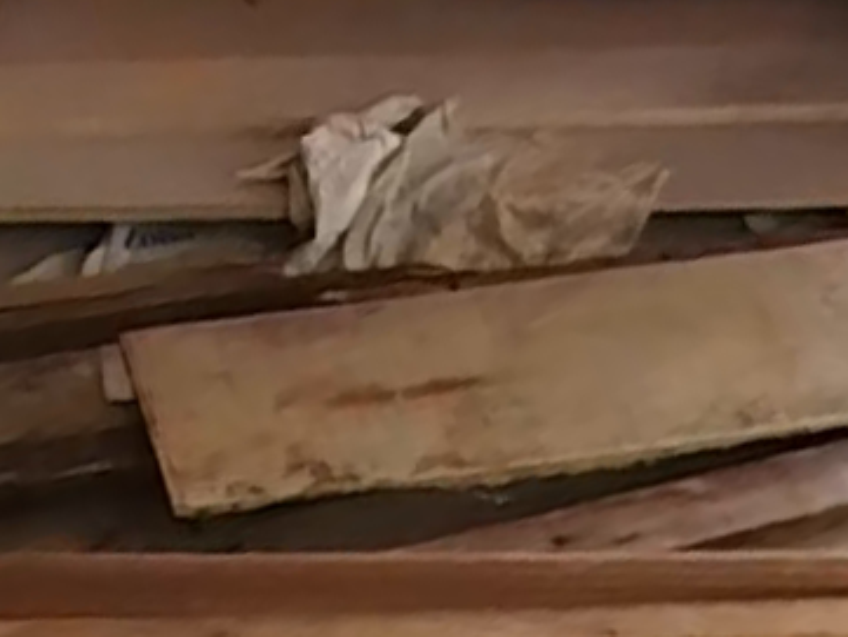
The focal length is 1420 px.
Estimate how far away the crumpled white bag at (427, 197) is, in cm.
113.8
